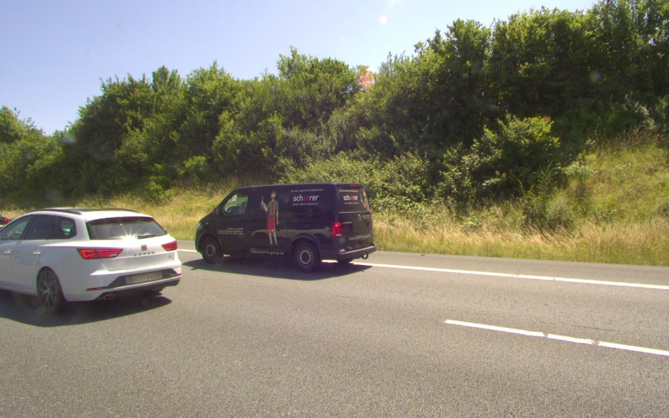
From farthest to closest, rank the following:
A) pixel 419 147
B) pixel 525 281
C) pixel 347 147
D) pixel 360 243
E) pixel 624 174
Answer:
pixel 347 147
pixel 419 147
pixel 624 174
pixel 360 243
pixel 525 281

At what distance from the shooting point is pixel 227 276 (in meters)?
8.78

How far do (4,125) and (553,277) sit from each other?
66555 millimetres

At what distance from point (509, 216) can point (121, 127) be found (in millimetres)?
33346

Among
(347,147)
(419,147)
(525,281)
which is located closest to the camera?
(525,281)

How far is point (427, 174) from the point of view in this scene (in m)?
19.1

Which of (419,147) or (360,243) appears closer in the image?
(360,243)

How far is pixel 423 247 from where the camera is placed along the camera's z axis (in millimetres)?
13347

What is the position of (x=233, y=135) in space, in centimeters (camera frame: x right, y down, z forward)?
(-716, -496, 2947)

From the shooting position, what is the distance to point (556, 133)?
20.1 meters

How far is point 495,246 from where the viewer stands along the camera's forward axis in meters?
12.6

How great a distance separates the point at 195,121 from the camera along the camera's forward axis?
3241cm

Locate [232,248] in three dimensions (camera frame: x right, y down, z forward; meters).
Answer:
(-2.53, 0.94, 10.31)

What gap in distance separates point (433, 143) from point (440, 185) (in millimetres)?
4727

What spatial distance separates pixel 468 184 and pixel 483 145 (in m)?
2.54

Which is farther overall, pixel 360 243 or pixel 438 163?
pixel 438 163

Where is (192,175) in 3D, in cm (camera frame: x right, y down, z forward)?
(-1031, -237, 3020)

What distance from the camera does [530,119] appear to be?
17971 mm

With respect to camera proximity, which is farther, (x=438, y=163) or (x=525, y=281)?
(x=438, y=163)

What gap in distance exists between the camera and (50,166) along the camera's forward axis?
1501 inches

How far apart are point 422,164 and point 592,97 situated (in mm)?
9782

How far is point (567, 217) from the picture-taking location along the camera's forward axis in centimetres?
1440

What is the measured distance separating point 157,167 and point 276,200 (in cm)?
2515
